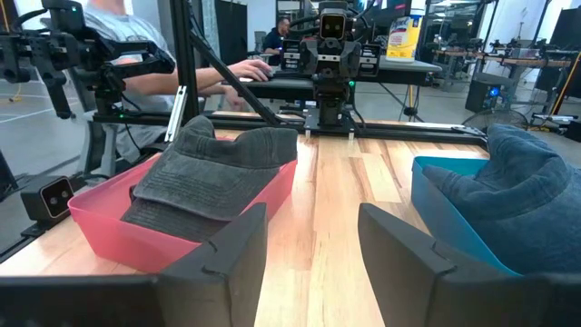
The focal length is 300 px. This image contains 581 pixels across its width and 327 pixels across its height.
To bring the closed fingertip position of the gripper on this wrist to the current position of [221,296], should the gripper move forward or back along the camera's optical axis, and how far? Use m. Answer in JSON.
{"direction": "back", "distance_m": 0.055}

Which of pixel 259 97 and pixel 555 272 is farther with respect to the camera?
pixel 259 97

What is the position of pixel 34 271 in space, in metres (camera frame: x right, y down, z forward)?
(-0.272, 0.113, 0.311)

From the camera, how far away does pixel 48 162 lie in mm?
2532

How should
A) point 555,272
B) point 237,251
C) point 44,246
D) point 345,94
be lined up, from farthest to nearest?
point 345,94, point 44,246, point 555,272, point 237,251

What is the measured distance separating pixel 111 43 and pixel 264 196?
68.4 centimetres

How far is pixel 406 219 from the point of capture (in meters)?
0.414

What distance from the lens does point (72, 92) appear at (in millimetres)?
795

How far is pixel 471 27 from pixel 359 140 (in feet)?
16.245

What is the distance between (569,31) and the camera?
3.813 metres

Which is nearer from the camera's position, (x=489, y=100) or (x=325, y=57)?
(x=325, y=57)

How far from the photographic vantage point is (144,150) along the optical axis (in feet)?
2.060

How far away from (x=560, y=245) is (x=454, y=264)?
311 millimetres

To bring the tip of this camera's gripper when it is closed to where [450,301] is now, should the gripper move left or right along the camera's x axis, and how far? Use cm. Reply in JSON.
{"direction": "right", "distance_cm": 2.1}

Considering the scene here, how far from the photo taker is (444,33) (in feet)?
15.027

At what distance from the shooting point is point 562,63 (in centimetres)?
349.1

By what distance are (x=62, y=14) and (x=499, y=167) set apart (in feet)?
2.922

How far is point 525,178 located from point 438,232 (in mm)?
111

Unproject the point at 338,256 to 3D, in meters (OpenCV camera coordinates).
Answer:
(0.058, 0.107, 0.342)

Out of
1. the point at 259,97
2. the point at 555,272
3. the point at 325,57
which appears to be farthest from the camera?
the point at 259,97

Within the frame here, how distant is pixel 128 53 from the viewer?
80.9 centimetres

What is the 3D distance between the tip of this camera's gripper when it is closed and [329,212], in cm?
32.7

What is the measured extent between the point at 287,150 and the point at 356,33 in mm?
365

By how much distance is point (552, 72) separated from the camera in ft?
12.824

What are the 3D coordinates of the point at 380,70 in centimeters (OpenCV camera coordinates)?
(32.4, -33.2, 102.4)

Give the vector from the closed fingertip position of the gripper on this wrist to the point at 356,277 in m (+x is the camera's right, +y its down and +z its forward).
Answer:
(0.062, 0.102, 0.204)

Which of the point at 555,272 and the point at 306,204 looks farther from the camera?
the point at 306,204
